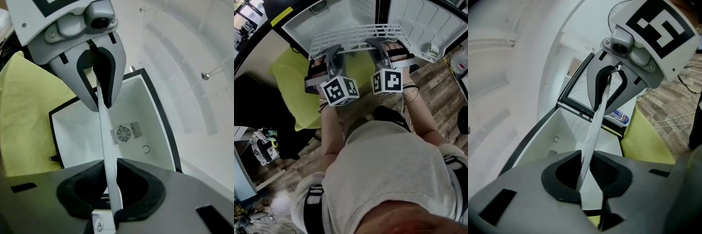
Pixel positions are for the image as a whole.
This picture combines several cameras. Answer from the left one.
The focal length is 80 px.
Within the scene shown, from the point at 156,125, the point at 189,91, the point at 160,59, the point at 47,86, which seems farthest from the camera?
the point at 160,59

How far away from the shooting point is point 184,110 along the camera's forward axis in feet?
8.664

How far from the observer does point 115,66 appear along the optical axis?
10.8 centimetres

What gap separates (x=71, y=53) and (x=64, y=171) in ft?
0.389

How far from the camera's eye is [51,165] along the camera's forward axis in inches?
10.80

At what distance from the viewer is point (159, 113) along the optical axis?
252 mm

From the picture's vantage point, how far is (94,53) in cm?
10.0

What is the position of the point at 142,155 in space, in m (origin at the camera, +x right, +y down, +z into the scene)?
(0.145, 0.216, 0.437)

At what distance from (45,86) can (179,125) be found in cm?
385.2

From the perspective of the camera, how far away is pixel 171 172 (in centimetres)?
5.5

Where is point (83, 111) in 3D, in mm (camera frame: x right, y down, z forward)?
(-161, -26, 392)

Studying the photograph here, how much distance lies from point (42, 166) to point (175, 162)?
487 millimetres

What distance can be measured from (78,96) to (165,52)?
3705 mm

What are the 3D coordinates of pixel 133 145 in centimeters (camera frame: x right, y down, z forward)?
(9.2, 15.7, 45.5)

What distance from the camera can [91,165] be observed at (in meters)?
0.086

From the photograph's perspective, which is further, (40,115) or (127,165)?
(40,115)

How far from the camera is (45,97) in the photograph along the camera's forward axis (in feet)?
1.181

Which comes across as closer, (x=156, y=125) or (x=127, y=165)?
(x=127, y=165)

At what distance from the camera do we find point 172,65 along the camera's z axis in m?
2.358

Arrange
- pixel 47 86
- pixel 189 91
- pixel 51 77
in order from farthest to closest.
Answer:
pixel 189 91, pixel 51 77, pixel 47 86

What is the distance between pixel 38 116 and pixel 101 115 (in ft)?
1.215

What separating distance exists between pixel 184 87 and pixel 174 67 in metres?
0.767

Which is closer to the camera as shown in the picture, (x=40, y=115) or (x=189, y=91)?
(x=40, y=115)
